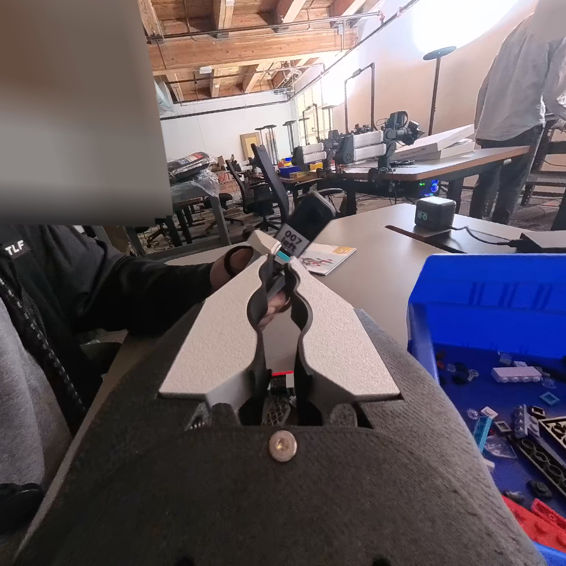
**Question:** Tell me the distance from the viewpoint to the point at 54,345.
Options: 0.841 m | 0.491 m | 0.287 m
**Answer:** 0.287 m

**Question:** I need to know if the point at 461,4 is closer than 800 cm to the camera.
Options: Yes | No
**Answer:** Yes

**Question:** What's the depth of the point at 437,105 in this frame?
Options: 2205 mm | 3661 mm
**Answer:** 3661 mm

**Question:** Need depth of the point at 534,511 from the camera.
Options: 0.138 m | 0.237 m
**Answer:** 0.138 m

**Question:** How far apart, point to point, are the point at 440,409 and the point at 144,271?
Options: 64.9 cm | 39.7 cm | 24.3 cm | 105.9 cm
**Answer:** 39.7 cm

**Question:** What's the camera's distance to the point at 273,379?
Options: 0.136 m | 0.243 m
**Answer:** 0.243 m

